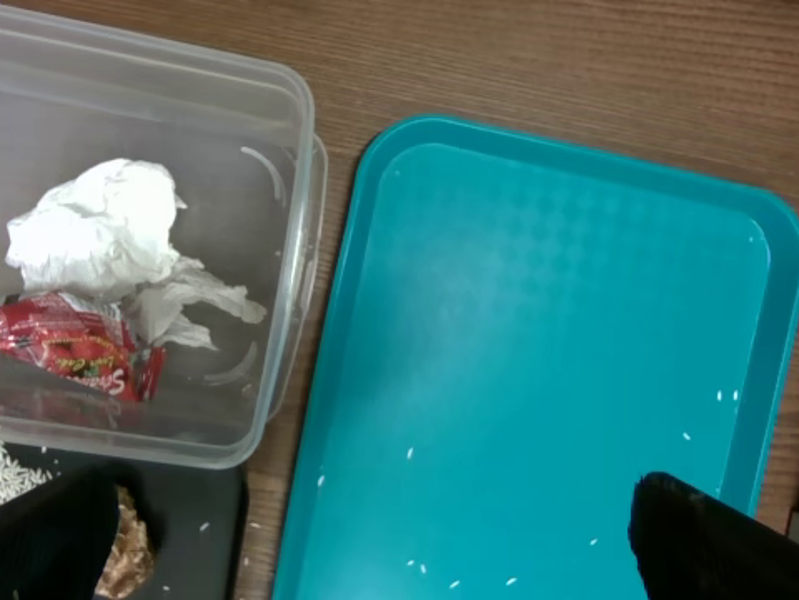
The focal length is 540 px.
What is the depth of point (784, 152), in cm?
36.7
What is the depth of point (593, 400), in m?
0.361
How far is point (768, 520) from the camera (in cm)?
37.6
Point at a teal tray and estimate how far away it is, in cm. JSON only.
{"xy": [571, 280], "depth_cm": 35.7}
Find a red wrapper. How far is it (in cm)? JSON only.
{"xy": [65, 334], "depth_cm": 28.6}
